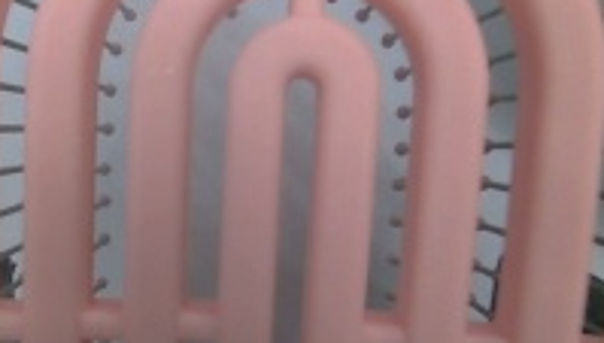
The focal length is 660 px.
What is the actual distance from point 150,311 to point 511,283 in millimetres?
35

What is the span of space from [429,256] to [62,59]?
40 millimetres

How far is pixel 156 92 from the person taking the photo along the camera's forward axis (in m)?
0.063

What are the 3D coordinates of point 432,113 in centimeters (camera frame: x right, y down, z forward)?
(1.2, -0.5, 6.7)

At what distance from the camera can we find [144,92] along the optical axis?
0.063 metres

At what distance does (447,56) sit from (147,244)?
0.111ft

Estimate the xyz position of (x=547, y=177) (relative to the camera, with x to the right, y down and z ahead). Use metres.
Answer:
(0.022, 0.001, 0.066)

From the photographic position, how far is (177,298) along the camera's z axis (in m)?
0.061

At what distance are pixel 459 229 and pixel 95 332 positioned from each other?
3.6 cm

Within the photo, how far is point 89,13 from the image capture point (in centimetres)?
6.3

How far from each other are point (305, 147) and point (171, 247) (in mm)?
61

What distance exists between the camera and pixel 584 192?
6.6 cm

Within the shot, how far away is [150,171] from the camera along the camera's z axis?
6.2 cm

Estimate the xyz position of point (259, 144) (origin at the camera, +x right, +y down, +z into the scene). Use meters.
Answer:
(-0.004, -0.003, 0.065)

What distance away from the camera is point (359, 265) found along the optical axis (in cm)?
6.5

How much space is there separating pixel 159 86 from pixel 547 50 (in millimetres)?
37

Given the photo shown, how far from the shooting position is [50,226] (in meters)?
0.058

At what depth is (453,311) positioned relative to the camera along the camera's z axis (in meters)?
0.065
